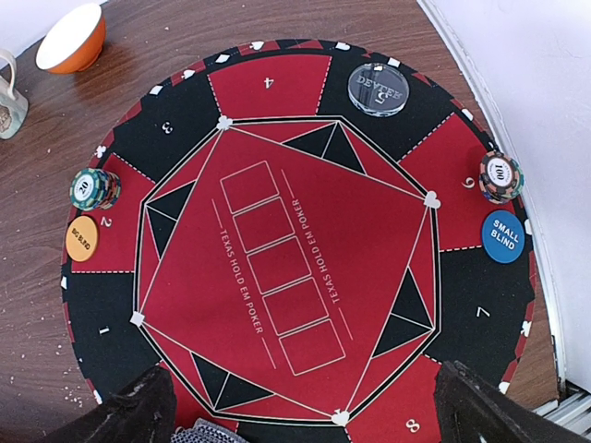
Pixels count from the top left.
**Question:** Find the distance between the orange disc at (83, 231) and the camera.
**Answer:** 27.7 centimetres

**Question:** What's the left-right separation from the fingertips to the orange disc at (83, 231)?
**Answer:** 23.0 centimetres to the left

